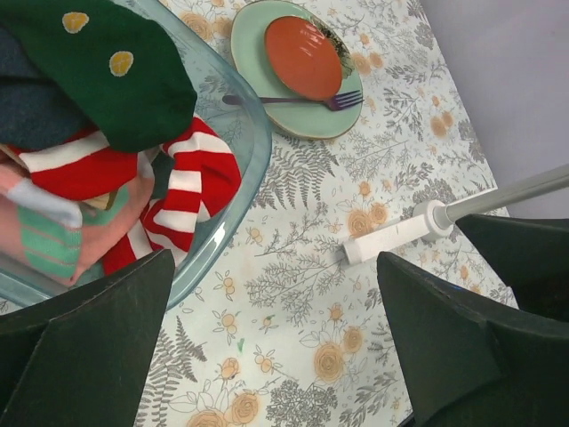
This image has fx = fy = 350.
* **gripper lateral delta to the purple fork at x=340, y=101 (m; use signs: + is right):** 0.086
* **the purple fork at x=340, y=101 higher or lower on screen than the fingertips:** higher
